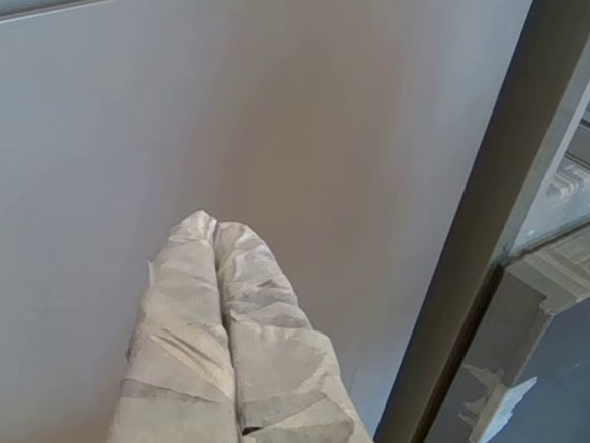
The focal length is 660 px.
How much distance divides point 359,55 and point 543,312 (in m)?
0.304

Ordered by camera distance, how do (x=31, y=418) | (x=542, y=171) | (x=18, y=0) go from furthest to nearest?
(x=542, y=171) > (x=31, y=418) > (x=18, y=0)

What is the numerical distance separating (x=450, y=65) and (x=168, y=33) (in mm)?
174

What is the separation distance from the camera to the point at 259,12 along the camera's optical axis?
0.280m

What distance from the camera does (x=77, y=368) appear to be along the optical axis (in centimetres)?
33.4

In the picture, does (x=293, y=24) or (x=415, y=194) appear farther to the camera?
(x=415, y=194)

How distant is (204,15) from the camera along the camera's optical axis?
265mm

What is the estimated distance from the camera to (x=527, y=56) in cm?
45.0

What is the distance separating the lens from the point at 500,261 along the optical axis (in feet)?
1.889

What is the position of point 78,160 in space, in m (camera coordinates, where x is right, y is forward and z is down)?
(-0.089, 0.264, -0.026)

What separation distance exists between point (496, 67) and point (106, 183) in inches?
9.27

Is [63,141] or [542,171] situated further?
[542,171]

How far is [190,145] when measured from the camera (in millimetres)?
296

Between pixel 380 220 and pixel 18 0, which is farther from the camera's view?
pixel 380 220

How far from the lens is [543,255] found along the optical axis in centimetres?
58.7

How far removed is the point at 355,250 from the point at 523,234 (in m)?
0.199

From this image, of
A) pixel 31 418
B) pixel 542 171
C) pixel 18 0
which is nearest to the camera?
pixel 18 0

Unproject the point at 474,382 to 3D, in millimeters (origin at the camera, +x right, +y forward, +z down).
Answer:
(160, 641, 149)

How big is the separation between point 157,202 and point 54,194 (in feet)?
0.172

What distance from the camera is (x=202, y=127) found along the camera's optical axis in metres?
0.295

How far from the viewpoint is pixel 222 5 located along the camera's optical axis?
267 millimetres

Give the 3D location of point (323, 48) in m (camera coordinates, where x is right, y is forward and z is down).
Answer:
(0.011, 0.314, -0.077)

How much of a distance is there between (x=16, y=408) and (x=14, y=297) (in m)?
0.079
